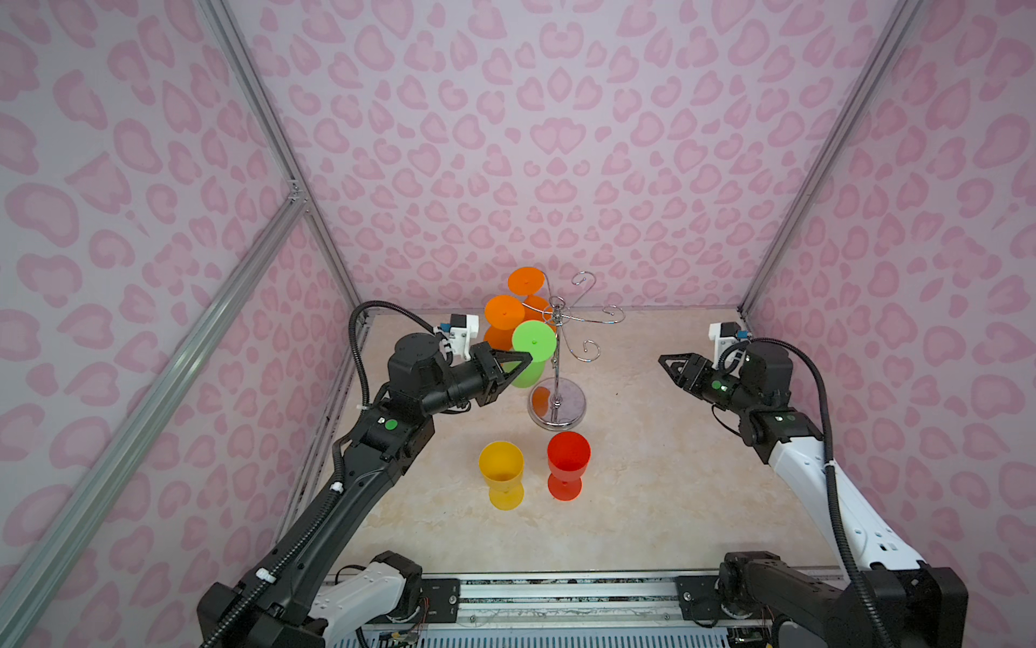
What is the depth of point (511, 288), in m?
0.819
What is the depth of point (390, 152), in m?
0.901
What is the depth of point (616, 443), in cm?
95.3
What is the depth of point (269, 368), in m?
0.868
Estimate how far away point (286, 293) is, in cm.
92.7
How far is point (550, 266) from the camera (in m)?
1.151
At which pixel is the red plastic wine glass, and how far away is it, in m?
(568, 454), 0.764 m
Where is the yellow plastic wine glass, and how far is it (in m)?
(500, 462), 0.804 m
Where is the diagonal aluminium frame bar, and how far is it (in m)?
(216, 322), 0.672 m
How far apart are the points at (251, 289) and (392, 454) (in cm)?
50.1
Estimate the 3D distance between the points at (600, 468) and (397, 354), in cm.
58.2
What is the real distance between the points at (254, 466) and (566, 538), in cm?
65.3
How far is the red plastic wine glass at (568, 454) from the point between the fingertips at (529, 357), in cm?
22.2
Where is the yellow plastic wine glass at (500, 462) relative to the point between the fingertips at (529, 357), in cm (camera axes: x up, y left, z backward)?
-21.4, 5.8, -13.5
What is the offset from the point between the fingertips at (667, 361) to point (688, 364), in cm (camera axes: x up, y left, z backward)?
-0.2, -1.5, 7.0
